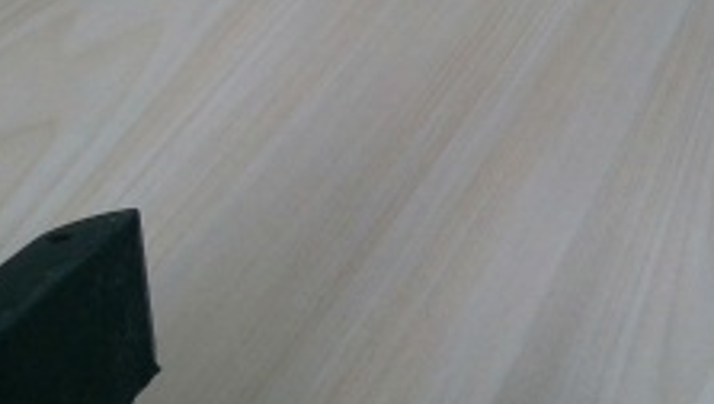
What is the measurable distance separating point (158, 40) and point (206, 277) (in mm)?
75

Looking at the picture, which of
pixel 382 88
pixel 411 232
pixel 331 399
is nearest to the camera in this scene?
pixel 331 399

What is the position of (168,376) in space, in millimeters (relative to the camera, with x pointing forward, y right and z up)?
(156, -41, -38)

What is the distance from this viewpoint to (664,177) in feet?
0.61

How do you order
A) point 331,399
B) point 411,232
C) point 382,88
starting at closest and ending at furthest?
point 331,399, point 411,232, point 382,88

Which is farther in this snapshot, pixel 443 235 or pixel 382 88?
pixel 382 88

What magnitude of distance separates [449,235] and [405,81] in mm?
49

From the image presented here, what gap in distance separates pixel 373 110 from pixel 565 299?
0.07 metres

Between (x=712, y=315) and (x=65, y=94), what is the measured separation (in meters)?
0.18

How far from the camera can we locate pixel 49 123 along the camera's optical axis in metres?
0.19

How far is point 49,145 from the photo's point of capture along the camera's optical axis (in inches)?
7.21

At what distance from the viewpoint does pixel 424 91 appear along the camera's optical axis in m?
0.20

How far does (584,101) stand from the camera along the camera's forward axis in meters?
0.20

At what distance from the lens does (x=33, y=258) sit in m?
0.08

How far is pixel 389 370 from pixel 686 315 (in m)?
0.07

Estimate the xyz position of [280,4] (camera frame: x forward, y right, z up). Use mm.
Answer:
(210, -23, 59)

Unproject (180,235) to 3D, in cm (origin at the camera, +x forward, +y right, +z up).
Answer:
(17.2, -4.2, -0.8)

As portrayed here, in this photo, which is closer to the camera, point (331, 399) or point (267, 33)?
point (331, 399)

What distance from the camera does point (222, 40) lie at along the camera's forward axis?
0.20 m

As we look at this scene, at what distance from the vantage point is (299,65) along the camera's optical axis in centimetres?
19.9

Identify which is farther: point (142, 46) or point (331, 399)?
point (142, 46)

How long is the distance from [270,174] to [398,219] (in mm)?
35

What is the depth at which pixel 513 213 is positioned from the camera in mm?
179
